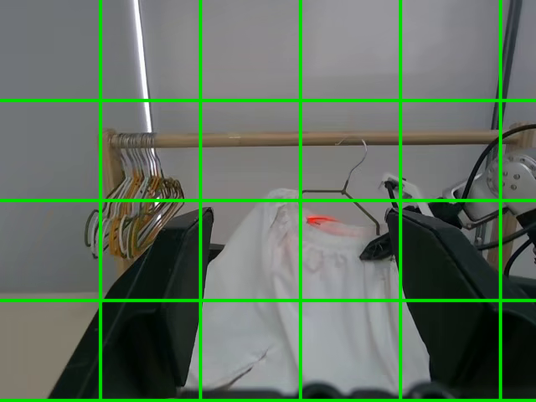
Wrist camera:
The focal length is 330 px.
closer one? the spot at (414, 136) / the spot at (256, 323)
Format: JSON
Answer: {"answer": "spot at (256, 323)"}
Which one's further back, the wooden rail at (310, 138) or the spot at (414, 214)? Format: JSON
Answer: {"answer": "wooden rail at (310, 138)"}
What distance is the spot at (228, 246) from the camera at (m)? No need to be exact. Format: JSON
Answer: {"answer_m": 0.54}
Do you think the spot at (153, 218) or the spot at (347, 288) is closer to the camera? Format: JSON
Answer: {"answer": "spot at (347, 288)"}
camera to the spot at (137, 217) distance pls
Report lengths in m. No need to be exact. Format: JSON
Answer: {"answer_m": 0.59}
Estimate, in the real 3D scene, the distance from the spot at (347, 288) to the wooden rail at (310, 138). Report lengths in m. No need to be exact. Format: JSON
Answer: {"answer_m": 0.29}
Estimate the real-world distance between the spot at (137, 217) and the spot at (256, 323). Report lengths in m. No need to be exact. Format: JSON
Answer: {"answer_m": 0.28}
